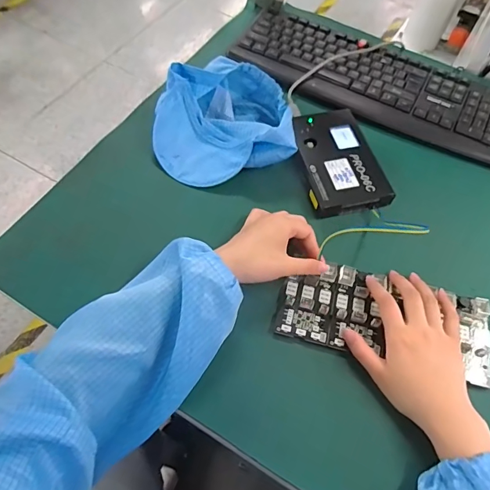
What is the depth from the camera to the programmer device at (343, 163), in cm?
54.7
